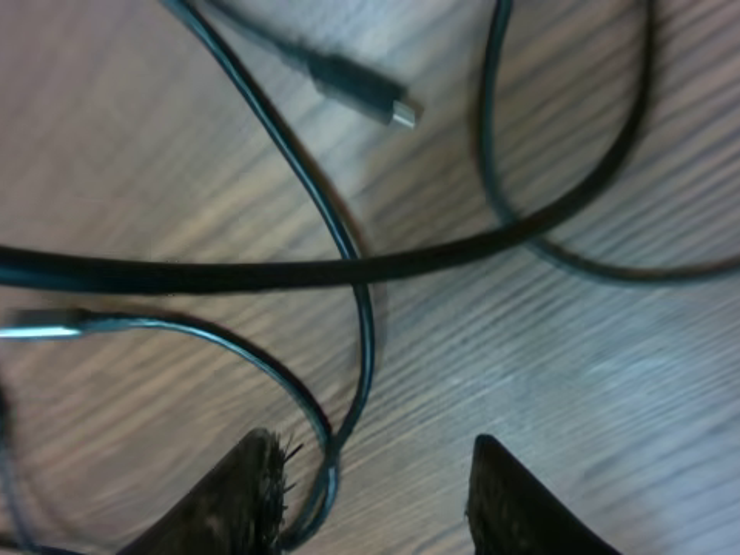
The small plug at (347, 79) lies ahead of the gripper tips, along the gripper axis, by 83 millimeters.
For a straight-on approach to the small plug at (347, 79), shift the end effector 10 millimeters left and 63 millimeters up.
